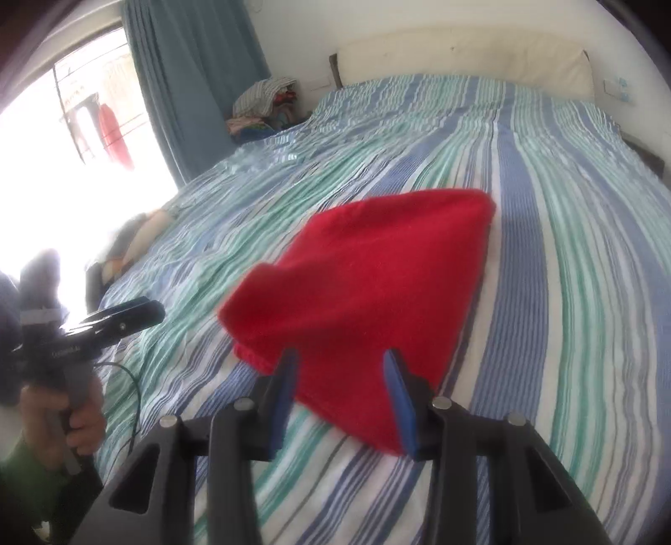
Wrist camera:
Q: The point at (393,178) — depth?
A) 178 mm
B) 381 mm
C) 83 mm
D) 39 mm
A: B
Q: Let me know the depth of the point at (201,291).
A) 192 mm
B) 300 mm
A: B
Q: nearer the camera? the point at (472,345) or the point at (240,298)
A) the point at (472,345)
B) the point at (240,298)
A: A
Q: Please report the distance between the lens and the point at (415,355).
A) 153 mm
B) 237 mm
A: A
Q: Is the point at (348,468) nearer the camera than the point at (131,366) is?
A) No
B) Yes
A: B
